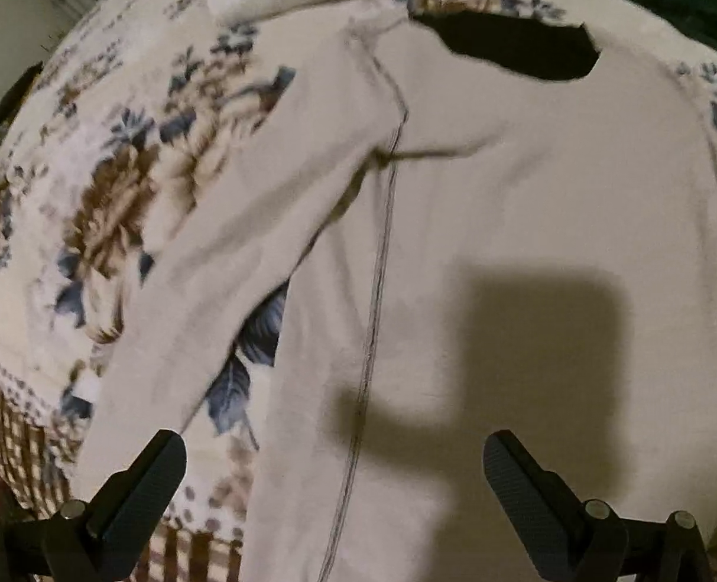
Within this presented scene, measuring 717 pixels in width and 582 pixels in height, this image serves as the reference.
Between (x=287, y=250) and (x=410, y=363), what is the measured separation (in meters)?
0.098

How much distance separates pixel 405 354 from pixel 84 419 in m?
0.263

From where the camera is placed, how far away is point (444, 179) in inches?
8.23

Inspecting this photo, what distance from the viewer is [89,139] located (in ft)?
1.020

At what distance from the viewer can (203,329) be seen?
0.701 feet

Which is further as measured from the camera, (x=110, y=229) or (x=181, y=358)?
(x=110, y=229)

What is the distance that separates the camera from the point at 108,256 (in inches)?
9.97

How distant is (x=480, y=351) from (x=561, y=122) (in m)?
0.170

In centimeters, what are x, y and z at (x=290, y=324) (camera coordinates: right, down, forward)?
(-3.8, 1.9, 20.2)

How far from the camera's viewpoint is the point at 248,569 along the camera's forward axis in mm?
171

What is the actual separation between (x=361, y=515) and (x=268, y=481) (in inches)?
2.24

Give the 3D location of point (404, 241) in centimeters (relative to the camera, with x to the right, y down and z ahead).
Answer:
(2.6, -2.8, 20.3)

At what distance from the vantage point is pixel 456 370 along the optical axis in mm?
182

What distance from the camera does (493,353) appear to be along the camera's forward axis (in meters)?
0.181

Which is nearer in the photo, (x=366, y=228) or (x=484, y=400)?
(x=484, y=400)

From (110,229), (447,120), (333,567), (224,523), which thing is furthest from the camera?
(110,229)

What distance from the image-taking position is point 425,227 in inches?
7.98

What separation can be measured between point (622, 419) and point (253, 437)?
0.214 meters

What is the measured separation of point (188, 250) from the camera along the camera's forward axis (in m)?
0.232

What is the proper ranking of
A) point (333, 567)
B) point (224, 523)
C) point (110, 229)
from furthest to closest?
point (110, 229) → point (224, 523) → point (333, 567)

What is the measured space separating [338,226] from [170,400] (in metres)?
0.154

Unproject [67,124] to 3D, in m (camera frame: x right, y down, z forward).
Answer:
(-0.392, -0.247, 0.344)

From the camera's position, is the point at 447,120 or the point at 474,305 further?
the point at 447,120
